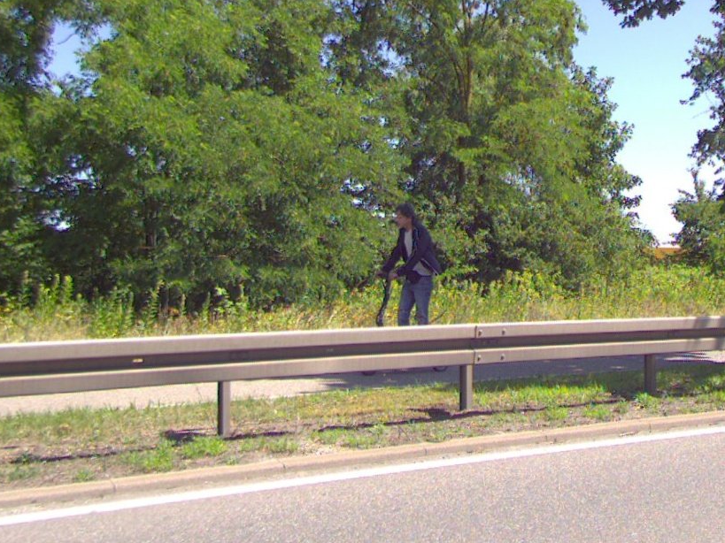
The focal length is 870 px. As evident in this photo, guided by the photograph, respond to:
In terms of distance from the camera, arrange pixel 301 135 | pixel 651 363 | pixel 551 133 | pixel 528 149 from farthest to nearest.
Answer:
pixel 528 149
pixel 551 133
pixel 301 135
pixel 651 363

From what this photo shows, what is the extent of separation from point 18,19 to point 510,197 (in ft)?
42.6

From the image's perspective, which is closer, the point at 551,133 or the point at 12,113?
the point at 12,113

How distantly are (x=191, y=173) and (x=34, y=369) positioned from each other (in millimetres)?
10806

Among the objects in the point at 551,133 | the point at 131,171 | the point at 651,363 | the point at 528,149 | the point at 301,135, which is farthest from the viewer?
the point at 528,149

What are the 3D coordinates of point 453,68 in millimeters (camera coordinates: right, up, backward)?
(2645, 5635, -24809)

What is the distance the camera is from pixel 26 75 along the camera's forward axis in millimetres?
18168

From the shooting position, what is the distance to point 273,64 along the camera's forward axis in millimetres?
18931

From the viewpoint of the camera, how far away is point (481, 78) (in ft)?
85.8

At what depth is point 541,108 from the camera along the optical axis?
70.1 ft

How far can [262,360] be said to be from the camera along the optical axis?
6030mm

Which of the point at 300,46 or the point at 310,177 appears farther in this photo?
the point at 300,46

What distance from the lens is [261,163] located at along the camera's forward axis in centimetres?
1561

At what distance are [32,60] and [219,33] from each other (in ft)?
14.4

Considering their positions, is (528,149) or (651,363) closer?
(651,363)

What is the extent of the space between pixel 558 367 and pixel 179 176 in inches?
366

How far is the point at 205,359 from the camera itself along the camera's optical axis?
5845 millimetres

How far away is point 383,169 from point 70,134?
281 inches

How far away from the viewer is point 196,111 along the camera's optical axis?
14.4m

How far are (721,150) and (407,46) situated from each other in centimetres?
1446

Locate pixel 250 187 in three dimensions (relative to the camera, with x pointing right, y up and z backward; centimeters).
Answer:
(-186, 137, -1469)

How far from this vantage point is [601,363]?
9.87 meters

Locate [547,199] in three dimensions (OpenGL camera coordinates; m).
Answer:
(5.41, 2.03, -25.01)
